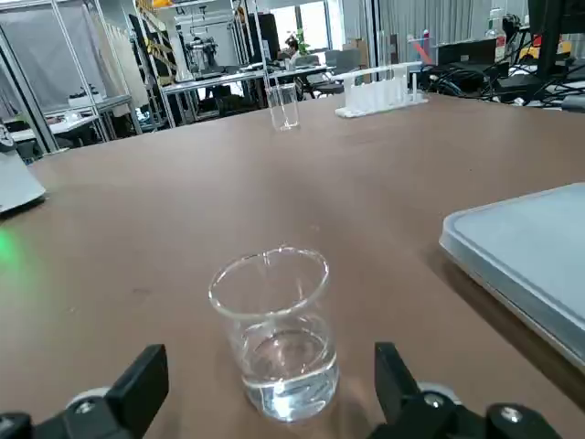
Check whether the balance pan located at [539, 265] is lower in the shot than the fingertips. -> No.
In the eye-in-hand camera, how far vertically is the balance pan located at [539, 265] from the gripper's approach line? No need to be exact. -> 1 inch up in the tool frame.
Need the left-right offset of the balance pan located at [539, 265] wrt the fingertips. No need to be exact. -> Just about 6 inches to the right.
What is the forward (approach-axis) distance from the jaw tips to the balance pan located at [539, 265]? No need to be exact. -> 2 inches.
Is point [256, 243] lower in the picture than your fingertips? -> No.
